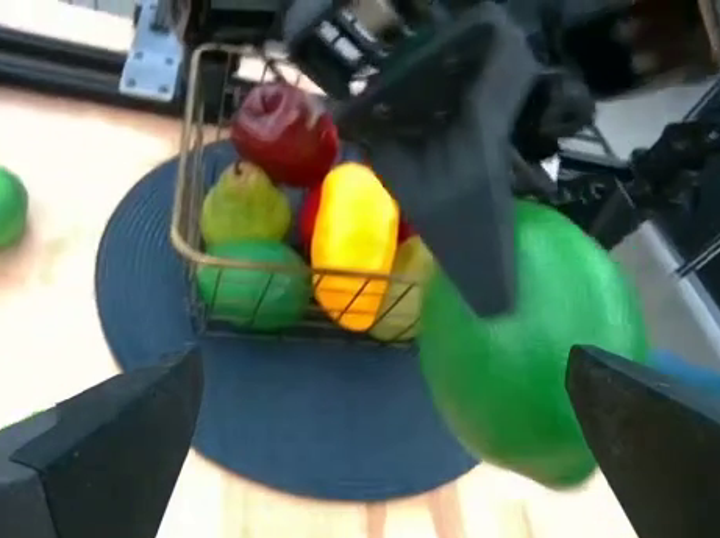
Is the rough green oval fruit near (494,359) right of the gripper or left of it?
right
if the hand moves 5.6 centimeters straight ahead, does it still fall short of the rough green oval fruit near (494,359)
Answer yes or no.
no
